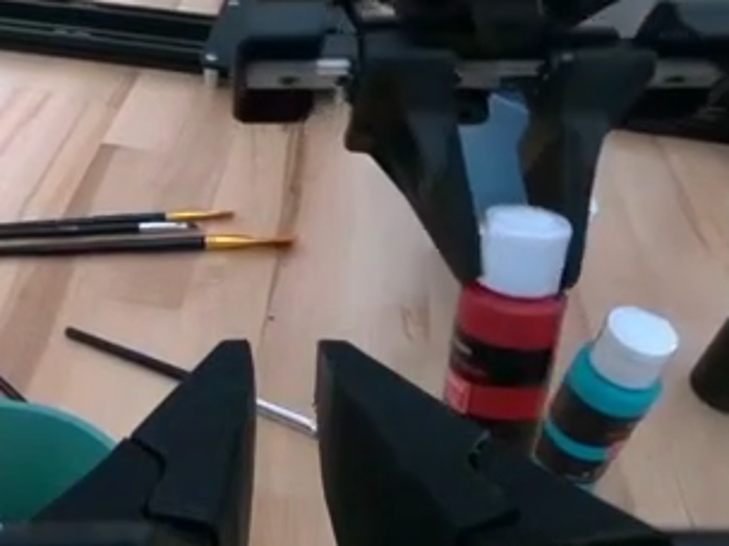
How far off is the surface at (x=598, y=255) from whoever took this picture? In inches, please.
20.9 in
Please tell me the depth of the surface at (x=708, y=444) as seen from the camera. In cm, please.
43.0 cm
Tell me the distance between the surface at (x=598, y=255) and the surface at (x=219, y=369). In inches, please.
18.4 in
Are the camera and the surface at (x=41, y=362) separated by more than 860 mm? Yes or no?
no
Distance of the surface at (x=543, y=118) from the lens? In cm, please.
28.9 cm
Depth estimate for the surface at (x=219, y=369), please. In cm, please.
9.3 cm
